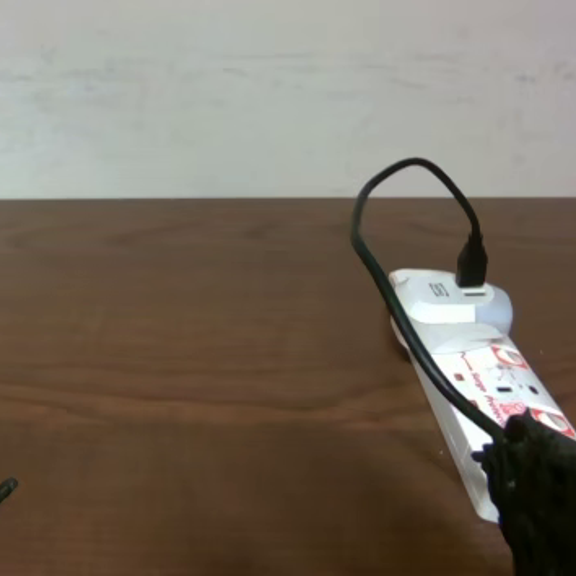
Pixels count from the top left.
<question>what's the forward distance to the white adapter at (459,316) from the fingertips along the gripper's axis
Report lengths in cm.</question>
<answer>22 centimeters</answer>
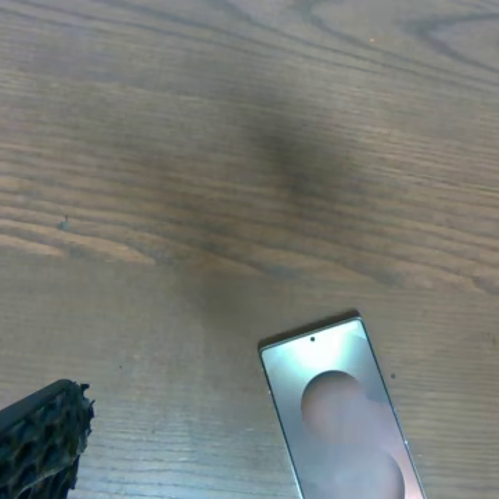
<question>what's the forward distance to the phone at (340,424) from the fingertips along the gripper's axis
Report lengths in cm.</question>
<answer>14 centimeters</answer>
